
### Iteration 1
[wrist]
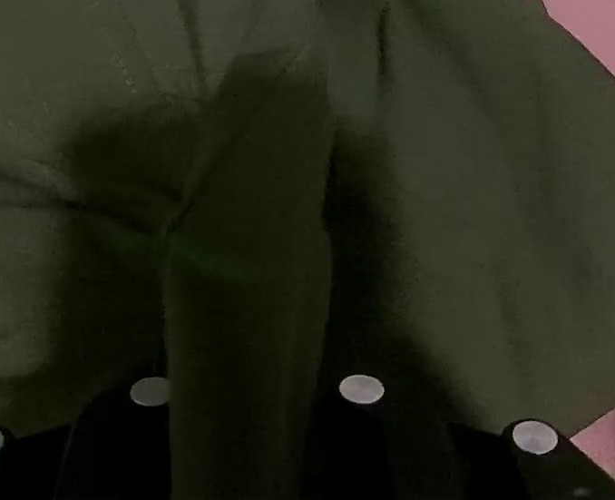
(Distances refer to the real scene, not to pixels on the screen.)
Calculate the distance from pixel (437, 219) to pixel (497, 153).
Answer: 27 mm
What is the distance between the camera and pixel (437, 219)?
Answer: 157 mm

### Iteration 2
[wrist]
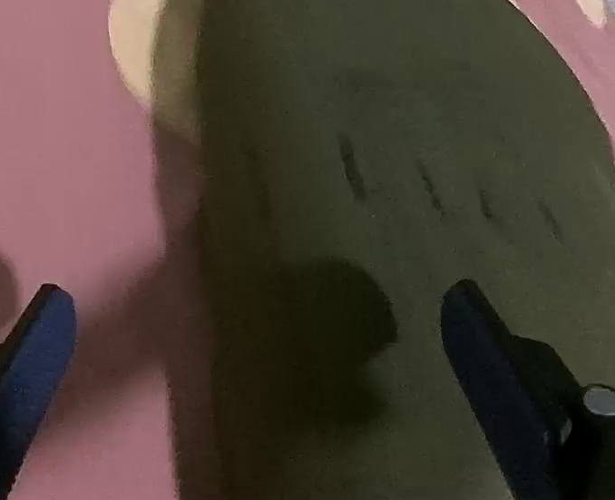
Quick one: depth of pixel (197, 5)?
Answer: 215 mm
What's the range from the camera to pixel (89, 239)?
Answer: 153 mm
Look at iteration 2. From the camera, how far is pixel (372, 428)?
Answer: 132 mm
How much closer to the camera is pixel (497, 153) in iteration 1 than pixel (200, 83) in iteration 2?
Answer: 37 mm
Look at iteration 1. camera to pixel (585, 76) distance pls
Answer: 152 mm
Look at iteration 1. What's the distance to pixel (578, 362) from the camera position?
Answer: 145 mm
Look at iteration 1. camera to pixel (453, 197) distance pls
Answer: 157 mm
